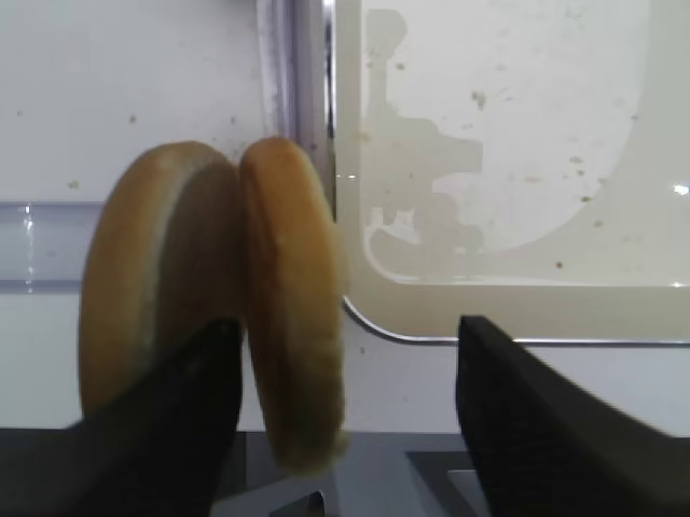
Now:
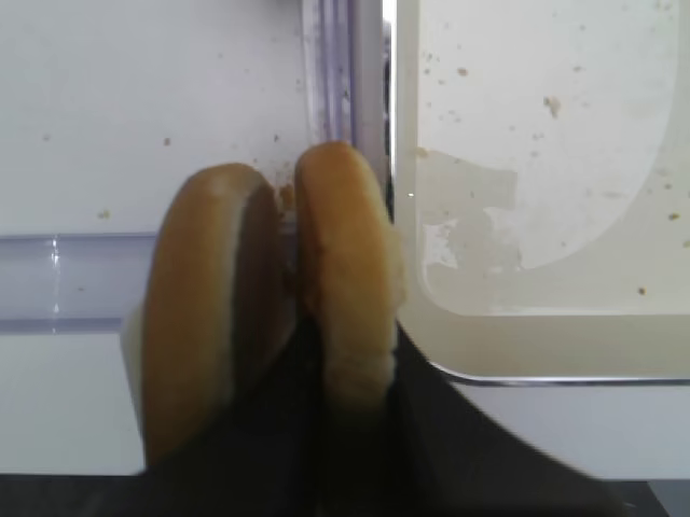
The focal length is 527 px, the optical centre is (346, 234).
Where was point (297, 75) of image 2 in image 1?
[252, 63]
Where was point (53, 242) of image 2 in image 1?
[26, 209]
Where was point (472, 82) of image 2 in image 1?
[409, 75]
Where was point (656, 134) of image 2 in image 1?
[570, 126]
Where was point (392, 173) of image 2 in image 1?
[335, 155]
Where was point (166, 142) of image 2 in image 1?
[131, 119]
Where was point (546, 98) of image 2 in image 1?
[474, 93]
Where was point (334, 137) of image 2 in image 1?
[286, 120]
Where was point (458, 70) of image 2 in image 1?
[396, 65]
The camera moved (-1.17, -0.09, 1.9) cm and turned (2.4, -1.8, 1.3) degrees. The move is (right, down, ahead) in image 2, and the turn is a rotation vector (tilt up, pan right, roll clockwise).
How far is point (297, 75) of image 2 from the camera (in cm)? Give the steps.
In image 1: (252, 63)
Lens distortion: small
With the camera's turn undone = (252, 63) rotated by (-2.4, 1.8, -1.3) degrees = (267, 90)
Parallax in x = 267 - 297 = -30 px
Pixels from centre = 267 - 346 = -79 px
Depth = (focal length * move right - pixels from centre * move ahead) / parallax = (527 * (-1.17) - (-79) * 1.9) / (-30) = (-616.59 - (-150.1)) / (-30) = -466.49 / (-30) = 15.5 cm
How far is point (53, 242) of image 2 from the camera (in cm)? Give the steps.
In image 1: (26, 209)
Lens distortion: small
With the camera's turn undone = (26, 209) rotated by (-2.4, 1.8, -1.3) degrees = (48, 238)
Parallax in x = 48 - 53 = -5 px, too small to triangulate
Estimated depth ≈ 17.5 cm
